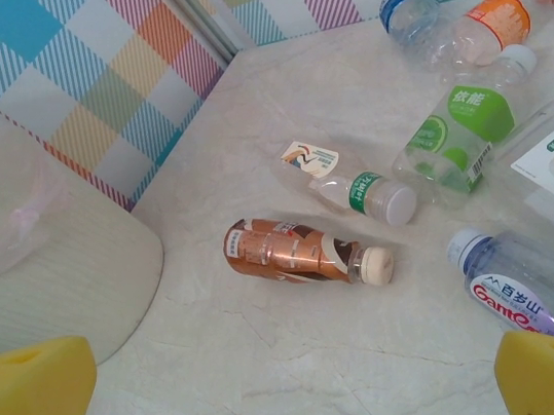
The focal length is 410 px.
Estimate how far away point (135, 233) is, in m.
0.538
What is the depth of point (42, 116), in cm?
65.3
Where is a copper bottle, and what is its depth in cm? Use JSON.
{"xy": [307, 251], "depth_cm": 36.3}
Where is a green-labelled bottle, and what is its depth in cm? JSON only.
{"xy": [454, 131], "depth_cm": 33.2}
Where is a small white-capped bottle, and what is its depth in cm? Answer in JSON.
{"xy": [359, 189], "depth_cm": 36.6}
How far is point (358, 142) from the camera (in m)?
0.475
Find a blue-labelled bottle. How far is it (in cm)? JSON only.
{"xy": [539, 289], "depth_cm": 23.7}
